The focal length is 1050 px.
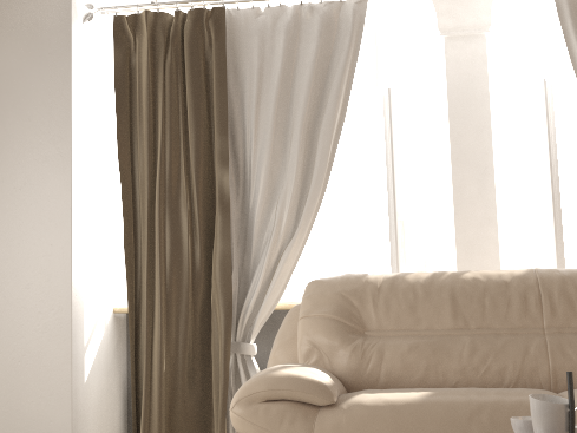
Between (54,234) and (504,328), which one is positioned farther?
(54,234)

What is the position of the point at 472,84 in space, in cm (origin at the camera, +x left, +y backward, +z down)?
(-89, -515, -64)

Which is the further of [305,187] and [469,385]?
[305,187]

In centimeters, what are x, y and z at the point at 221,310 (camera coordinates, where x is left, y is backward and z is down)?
(31, -477, 43)

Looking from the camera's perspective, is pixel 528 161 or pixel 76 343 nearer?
pixel 76 343

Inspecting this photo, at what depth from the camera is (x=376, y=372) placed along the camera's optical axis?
387cm

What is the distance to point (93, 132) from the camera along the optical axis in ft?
17.0

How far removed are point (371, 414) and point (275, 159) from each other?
179 cm

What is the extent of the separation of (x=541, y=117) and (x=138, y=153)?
1.97 meters

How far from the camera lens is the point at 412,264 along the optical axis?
5.53 meters

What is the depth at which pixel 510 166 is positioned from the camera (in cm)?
546

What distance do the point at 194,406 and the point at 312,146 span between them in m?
1.31

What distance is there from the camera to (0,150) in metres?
4.87

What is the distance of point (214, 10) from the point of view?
194 inches

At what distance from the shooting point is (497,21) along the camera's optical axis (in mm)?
5533

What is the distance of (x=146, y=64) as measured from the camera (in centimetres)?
489

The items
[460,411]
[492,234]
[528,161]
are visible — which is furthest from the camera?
[528,161]

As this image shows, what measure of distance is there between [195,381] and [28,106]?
1508mm

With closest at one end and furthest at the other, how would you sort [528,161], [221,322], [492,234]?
1. [221,322]
2. [492,234]
3. [528,161]

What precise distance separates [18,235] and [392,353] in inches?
75.9

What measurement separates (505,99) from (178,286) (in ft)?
6.52

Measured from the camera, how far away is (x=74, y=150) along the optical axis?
4.87 metres

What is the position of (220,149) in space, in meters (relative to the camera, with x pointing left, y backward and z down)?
(0.32, -4.85, -0.31)
